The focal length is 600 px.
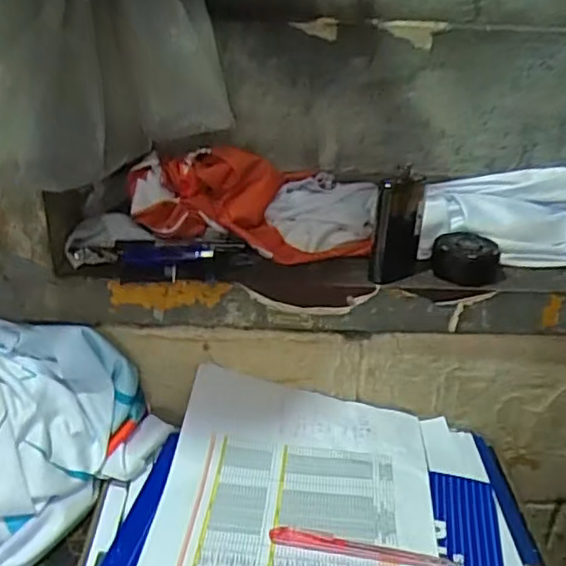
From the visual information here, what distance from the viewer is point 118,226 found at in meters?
0.54

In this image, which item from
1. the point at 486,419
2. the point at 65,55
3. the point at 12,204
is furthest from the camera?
the point at 486,419

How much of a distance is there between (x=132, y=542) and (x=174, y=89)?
359mm

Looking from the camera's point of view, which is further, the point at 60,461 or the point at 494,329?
the point at 494,329

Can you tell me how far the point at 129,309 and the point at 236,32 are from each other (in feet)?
0.81

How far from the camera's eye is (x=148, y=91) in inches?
19.67

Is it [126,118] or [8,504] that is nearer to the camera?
[8,504]

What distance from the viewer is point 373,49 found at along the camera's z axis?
0.50m

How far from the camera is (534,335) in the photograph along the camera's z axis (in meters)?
0.55

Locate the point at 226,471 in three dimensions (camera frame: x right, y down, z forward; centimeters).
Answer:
(-4.8, 16.0, 51.3)

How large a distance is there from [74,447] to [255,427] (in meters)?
0.16

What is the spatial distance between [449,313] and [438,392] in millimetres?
93

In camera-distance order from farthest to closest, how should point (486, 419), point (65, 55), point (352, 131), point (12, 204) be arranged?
point (486, 419) > point (352, 131) > point (12, 204) > point (65, 55)

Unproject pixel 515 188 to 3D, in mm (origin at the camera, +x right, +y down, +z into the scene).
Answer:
(215, -87, 558)

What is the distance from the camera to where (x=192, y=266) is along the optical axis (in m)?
0.52

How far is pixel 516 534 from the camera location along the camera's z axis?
0.50 meters

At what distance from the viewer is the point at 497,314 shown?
1.749 feet

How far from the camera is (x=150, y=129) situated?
1.710 feet

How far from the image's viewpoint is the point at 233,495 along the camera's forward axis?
0.49m

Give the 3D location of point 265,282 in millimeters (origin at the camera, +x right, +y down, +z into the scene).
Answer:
(-15, 0, 520)

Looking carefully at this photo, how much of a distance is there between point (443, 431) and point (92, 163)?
0.40 m

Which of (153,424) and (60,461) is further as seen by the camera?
(153,424)

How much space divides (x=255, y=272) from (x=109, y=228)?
13.8 cm
